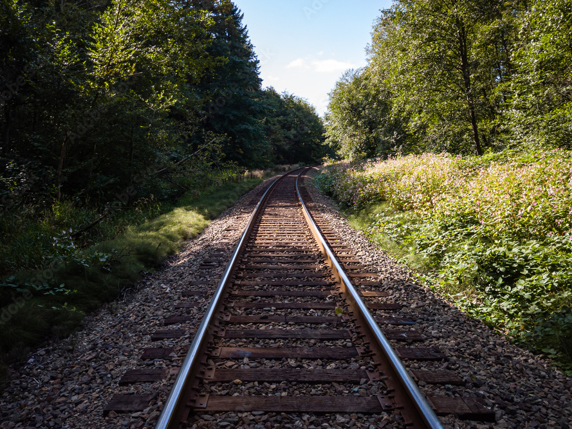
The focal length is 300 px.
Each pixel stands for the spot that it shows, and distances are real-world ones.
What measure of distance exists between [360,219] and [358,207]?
5.00 feet

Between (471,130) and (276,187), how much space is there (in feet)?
37.1

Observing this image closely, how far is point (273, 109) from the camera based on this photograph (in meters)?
26.6

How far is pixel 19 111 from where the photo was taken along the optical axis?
8.26 meters

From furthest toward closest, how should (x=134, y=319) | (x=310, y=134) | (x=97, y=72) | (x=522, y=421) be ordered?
(x=310, y=134), (x=97, y=72), (x=134, y=319), (x=522, y=421)

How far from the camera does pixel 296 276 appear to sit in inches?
193

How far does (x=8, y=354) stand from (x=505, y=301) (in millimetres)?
5579

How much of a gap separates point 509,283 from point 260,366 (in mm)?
3690

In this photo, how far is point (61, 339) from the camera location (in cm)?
328

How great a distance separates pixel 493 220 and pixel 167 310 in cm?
550

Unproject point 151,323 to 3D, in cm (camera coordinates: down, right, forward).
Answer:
(130, -161, 356)

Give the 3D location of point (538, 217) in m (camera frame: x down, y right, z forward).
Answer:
(0.04, 4.05, 5.04)

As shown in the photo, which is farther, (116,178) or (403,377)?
(116,178)

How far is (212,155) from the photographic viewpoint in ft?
67.1

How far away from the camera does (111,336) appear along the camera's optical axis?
333 cm

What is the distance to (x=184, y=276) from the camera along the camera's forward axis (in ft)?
16.4

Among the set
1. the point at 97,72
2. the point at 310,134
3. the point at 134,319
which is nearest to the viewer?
the point at 134,319

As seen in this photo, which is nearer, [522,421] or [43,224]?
[522,421]

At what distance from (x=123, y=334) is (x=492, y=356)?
3.87m

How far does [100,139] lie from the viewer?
31.2 ft

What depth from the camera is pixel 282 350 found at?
298 cm

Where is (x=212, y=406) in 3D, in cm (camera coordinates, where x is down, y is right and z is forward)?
(144, -56, 225)

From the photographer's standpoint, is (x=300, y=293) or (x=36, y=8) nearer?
(x=300, y=293)
